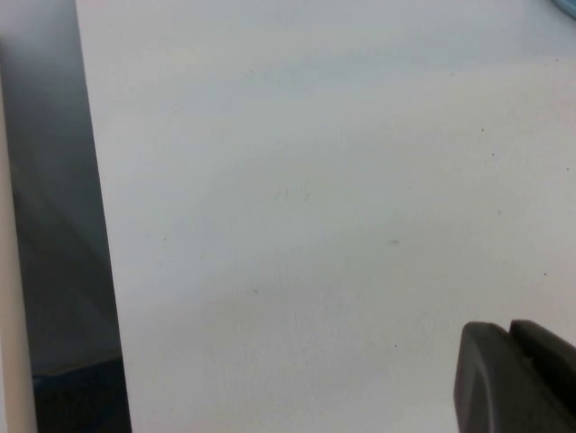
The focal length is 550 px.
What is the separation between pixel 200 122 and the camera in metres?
0.38

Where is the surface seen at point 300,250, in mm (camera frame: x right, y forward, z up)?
(7, 309, -19)

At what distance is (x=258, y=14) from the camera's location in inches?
17.18

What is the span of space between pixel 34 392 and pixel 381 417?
20.3 cm

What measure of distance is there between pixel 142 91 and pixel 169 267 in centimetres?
15.4

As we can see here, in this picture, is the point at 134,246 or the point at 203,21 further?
the point at 203,21

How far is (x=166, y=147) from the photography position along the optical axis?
1.201 ft

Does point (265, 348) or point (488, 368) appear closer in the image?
point (488, 368)

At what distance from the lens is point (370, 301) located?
0.939ft

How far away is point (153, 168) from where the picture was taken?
0.36 metres

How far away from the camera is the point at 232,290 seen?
29.9cm

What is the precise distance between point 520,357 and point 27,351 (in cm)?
31.1

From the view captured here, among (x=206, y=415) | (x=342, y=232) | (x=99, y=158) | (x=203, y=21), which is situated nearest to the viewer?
(x=206, y=415)

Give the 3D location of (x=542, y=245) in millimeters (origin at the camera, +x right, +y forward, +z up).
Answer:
(135, 294, -15)

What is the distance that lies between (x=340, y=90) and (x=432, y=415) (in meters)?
0.22

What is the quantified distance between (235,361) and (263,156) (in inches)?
5.34

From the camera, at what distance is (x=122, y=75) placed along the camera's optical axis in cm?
41.3

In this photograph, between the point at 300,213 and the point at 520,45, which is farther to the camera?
the point at 520,45

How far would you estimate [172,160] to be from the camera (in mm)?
358

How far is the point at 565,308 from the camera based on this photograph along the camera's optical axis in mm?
273

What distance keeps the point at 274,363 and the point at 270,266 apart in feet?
0.18

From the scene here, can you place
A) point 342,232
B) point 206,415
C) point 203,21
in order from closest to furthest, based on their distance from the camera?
point 206,415 → point 342,232 → point 203,21

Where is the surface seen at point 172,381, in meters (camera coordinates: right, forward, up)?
(-0.058, 0.274, -0.082)
